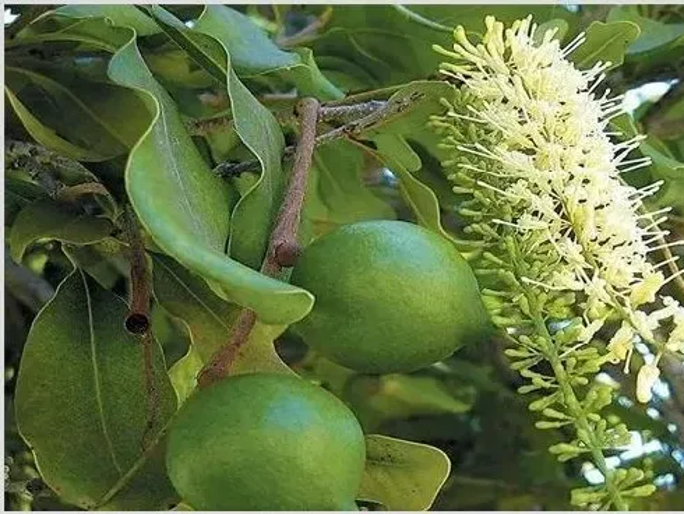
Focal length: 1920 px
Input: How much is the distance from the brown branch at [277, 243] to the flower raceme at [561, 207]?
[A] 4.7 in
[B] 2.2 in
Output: [B] 2.2 in
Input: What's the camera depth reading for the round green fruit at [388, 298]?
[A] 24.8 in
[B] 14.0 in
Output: [B] 14.0 in
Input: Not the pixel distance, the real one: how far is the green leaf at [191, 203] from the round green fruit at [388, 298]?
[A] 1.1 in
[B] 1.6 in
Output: [B] 1.6 in
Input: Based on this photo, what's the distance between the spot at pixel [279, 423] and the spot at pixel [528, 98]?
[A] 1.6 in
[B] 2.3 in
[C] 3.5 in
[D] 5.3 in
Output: [C] 3.5 in
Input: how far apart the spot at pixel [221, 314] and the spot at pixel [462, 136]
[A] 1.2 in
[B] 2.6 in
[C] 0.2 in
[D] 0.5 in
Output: [B] 2.6 in
